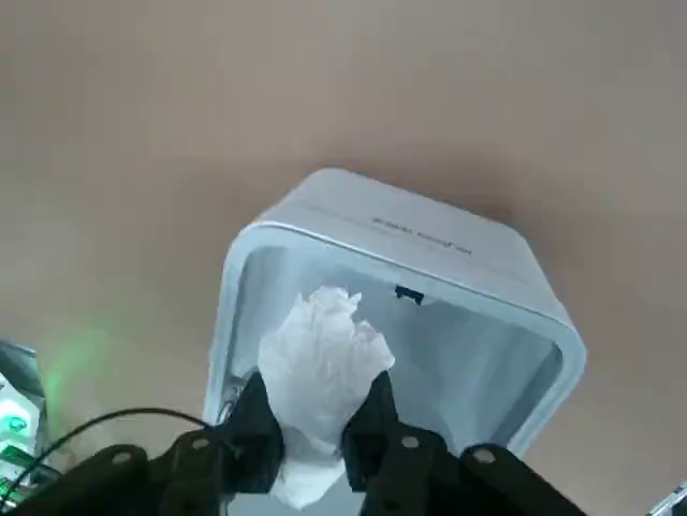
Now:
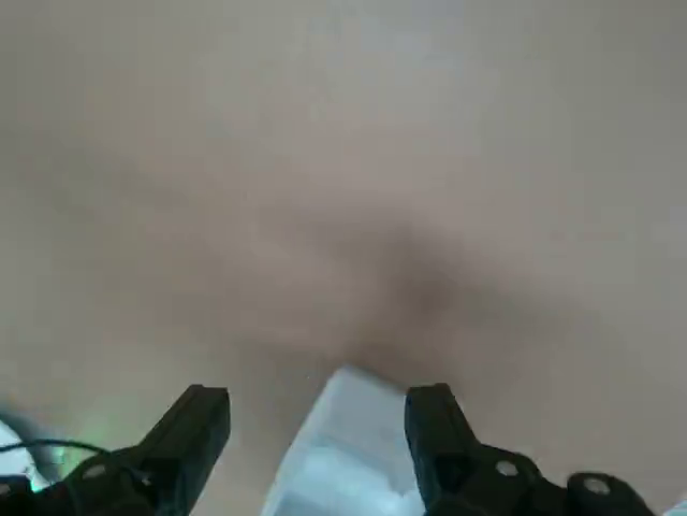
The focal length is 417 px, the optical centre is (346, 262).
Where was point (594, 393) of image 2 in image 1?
out of view
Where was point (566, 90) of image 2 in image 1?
out of view
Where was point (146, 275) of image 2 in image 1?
[20, 84]
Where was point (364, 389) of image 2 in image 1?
[358, 182]
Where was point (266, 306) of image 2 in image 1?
[191, 87]
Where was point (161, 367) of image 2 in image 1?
[92, 223]
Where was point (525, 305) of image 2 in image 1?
out of view
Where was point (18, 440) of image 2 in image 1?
out of view
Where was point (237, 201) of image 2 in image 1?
out of view
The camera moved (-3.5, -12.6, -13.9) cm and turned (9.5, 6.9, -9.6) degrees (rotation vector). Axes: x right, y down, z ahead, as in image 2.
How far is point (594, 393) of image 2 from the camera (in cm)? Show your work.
In image 1: out of view, so can't triangulate
Depth ≈ 37.2 cm
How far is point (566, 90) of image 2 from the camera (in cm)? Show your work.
In image 1: out of view, so can't triangulate
Depth ≈ 31.2 cm
